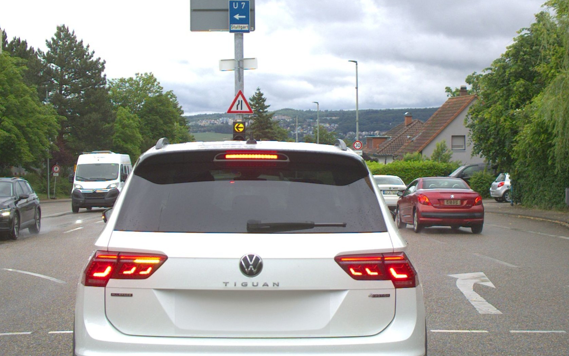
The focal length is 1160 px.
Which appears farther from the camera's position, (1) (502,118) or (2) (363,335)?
(1) (502,118)

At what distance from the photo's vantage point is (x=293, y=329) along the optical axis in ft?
17.7

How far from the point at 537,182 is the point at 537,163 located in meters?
0.74

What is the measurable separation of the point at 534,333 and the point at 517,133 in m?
37.4

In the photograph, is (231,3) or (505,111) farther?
(505,111)

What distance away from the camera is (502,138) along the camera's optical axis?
47652mm

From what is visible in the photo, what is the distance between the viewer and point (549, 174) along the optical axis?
43972 mm

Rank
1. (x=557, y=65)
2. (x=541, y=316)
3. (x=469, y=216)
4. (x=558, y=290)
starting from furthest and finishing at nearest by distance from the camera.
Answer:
1. (x=557, y=65)
2. (x=469, y=216)
3. (x=558, y=290)
4. (x=541, y=316)

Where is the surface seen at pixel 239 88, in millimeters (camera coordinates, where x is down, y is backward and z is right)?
(-2716, -35342, -1371)

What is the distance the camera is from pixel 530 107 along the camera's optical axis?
47.5 meters

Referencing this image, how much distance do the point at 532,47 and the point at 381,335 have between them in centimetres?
4420

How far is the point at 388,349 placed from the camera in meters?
5.38

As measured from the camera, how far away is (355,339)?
5.41 metres

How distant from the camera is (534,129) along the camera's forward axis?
138 feet

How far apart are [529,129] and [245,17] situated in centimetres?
1619

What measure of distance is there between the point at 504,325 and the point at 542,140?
30851 millimetres

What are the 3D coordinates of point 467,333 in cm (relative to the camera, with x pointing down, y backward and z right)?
(144, -1078, 170)

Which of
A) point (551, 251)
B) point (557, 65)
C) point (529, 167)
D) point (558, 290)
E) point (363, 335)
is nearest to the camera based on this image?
point (363, 335)

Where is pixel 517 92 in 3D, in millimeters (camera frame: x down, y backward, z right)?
(-3489, -47735, 9587)

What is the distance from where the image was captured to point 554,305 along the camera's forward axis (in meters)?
13.2

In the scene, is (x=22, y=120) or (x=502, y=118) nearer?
(x=502, y=118)

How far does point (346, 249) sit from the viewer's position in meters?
5.46

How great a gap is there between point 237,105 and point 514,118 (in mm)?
16142
